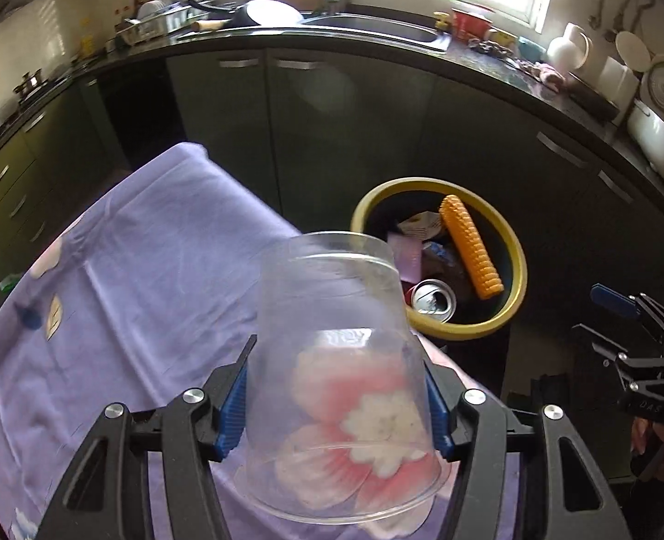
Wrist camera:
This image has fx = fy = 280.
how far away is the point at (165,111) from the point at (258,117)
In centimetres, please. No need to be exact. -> About 44 centimetres, straight-line.
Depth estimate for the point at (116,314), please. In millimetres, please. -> Somewhere near 198 millimetres.
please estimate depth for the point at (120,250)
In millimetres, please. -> Around 230 millimetres.
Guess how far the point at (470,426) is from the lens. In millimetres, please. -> About 65 millimetres.
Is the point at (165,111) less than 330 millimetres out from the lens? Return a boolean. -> false
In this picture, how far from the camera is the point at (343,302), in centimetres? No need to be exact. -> Around 9 centimetres.
